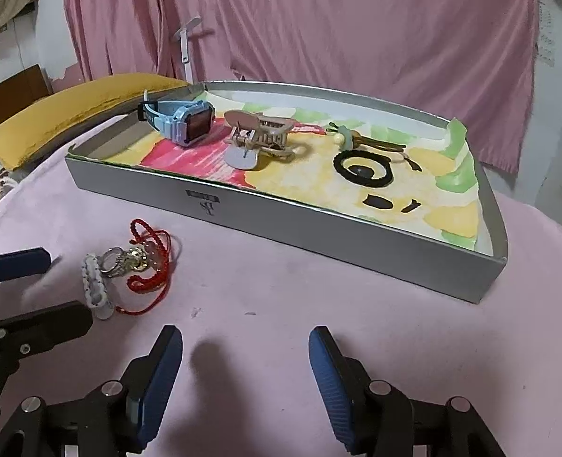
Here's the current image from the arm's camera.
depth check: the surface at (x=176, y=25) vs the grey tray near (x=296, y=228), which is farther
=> the surface at (x=176, y=25)
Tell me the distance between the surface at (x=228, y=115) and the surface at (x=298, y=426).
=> 22.1cm
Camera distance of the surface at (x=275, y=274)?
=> 16.0cm
